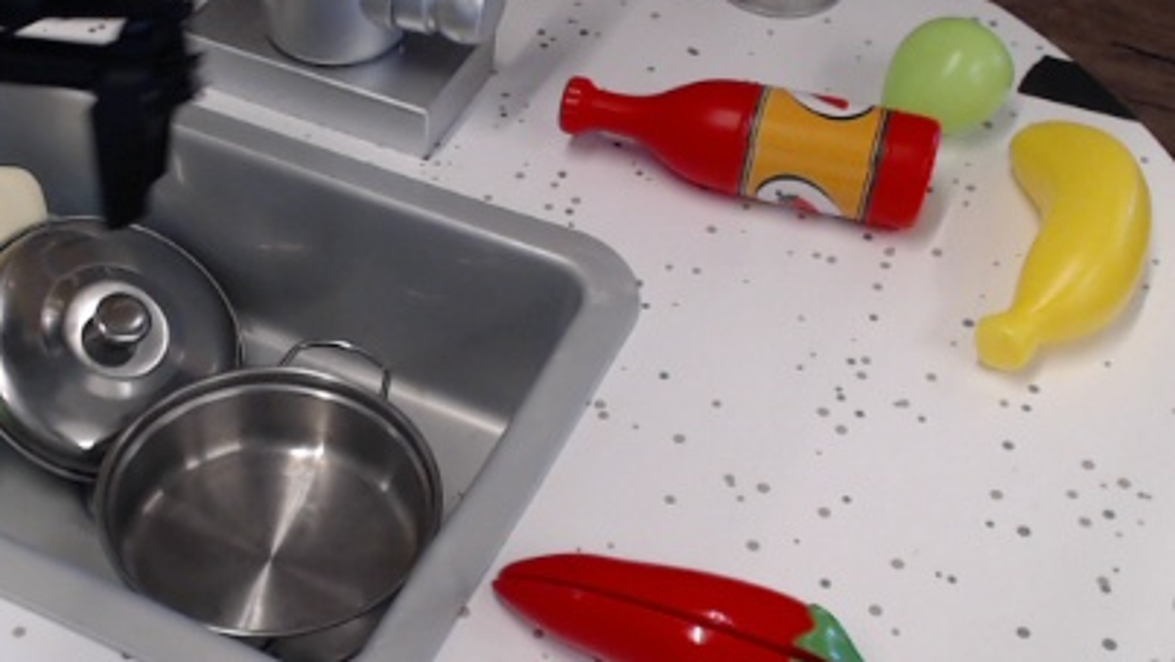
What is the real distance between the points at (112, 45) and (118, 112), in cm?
1.7
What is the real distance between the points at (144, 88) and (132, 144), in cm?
1.5
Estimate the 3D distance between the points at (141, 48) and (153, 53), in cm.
0.5
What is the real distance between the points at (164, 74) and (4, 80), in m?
0.045
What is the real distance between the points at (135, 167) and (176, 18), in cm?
4.4
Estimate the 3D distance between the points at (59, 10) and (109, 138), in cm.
3.5
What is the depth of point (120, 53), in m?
0.441
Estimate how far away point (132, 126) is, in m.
0.445
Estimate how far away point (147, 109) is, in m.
0.446
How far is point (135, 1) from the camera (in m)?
0.433
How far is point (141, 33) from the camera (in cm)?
44.2
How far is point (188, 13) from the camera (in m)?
0.432
